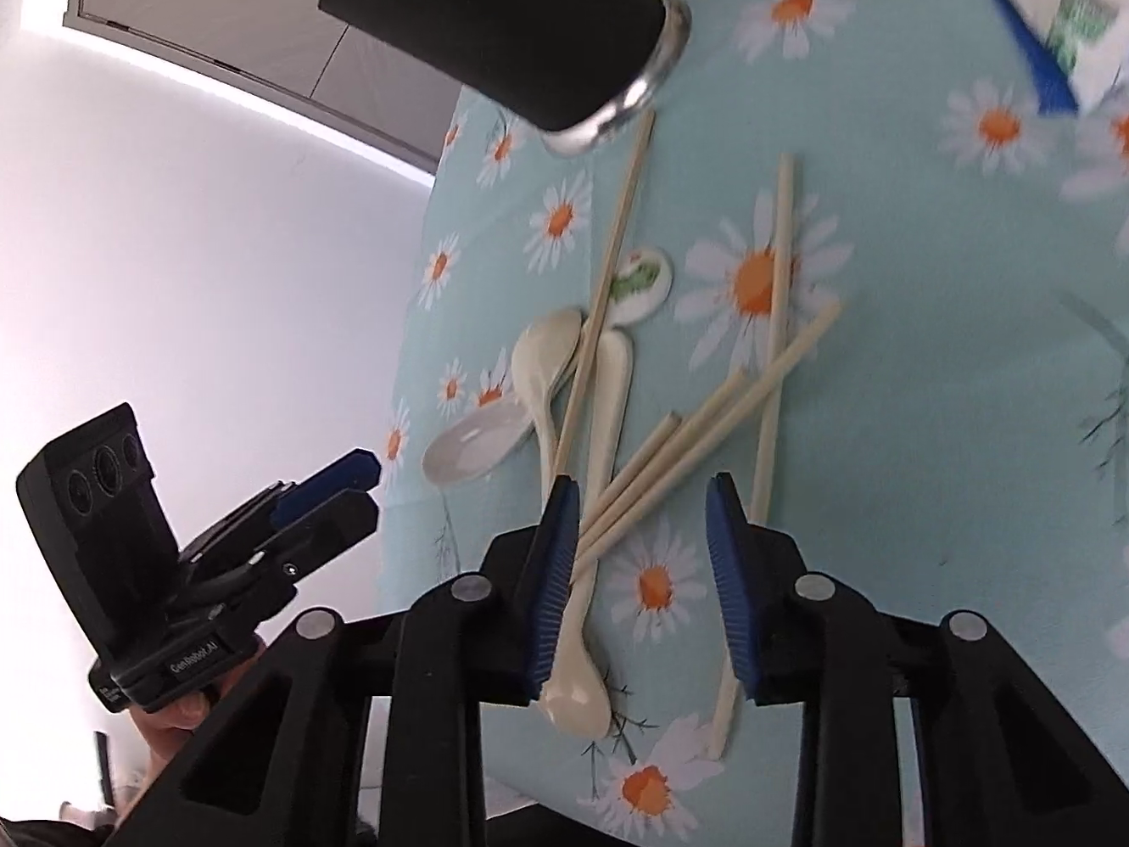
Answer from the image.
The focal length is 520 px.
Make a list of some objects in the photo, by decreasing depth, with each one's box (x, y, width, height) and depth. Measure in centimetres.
1. white spoon: [422, 393, 112, 94], 22.2 cm
2. white spoon: [511, 308, 73, 195], 21.4 cm
3. wooden chopstick: [554, 108, 102, 369], 20.1 cm
4. wooden chopstick: [581, 411, 101, 121], 17.1 cm
5. wooden chopstick: [577, 369, 172, 192], 16.3 cm
6. white spoon: [539, 329, 94, 412], 15.4 cm
7. wooden chopstick: [573, 301, 270, 280], 15.3 cm
8. wooden chopstick: [707, 154, 88, 606], 12.8 cm

